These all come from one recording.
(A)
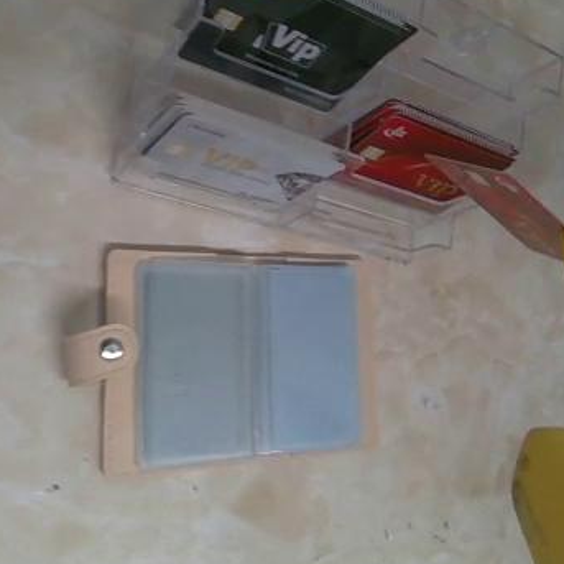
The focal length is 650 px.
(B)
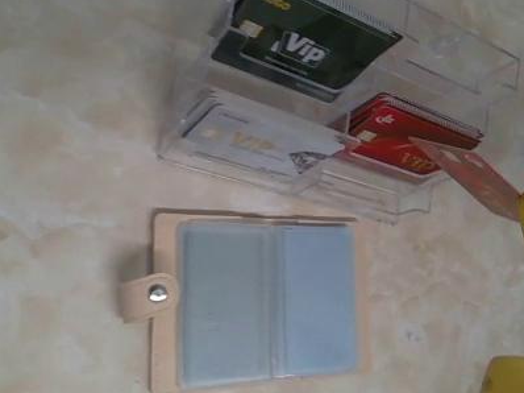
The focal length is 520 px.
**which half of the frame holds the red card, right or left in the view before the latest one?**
Right

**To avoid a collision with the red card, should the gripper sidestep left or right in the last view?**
Left

